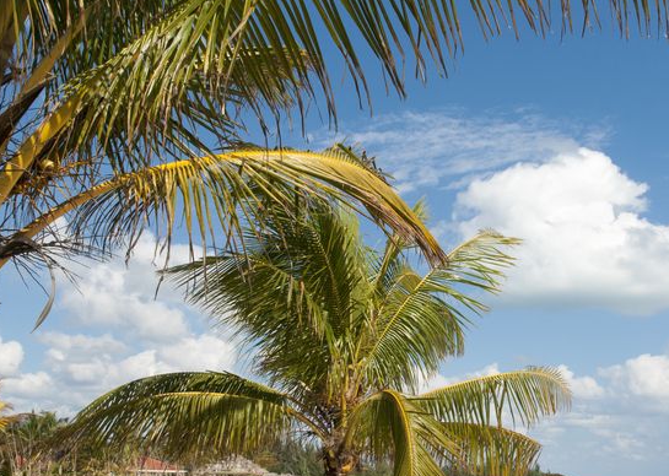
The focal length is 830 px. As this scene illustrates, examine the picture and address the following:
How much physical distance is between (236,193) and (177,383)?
4748 mm

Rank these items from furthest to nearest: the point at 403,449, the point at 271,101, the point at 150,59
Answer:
the point at 403,449, the point at 271,101, the point at 150,59

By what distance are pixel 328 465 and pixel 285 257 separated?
2.21m

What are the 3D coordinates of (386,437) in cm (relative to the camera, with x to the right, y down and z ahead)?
(51, 199, 819)

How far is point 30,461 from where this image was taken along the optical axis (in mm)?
8902

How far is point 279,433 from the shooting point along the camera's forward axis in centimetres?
871

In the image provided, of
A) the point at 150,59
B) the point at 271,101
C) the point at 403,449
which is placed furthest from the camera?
the point at 403,449

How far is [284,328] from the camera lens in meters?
8.57

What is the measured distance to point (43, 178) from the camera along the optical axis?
150 inches

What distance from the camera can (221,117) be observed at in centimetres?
421

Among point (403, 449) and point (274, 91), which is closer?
point (274, 91)

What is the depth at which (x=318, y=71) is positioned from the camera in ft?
14.5

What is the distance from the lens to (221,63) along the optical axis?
147 inches

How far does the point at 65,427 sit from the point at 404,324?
3425 mm

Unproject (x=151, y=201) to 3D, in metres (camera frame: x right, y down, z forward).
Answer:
(-0.84, -0.16, 4.04)

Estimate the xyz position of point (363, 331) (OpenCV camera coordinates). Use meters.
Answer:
(0.31, 0.97, 8.60)

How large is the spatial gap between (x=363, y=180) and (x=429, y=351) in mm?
5170

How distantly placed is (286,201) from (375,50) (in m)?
0.86

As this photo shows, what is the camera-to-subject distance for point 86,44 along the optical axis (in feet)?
13.5

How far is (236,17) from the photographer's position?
4.04 m

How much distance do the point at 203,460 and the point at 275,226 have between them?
4120 millimetres

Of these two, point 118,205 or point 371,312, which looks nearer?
point 118,205
